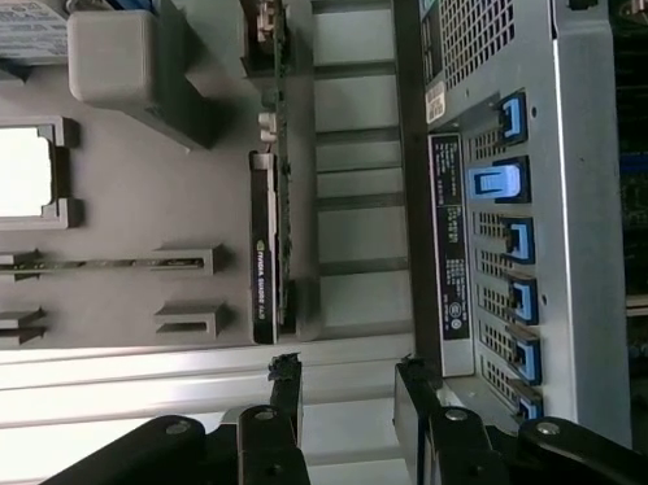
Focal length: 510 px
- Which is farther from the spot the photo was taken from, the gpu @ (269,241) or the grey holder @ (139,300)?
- the grey holder
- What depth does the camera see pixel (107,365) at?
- around 32 cm
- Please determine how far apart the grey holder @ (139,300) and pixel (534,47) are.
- around 25 cm
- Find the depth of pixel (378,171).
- around 31 cm
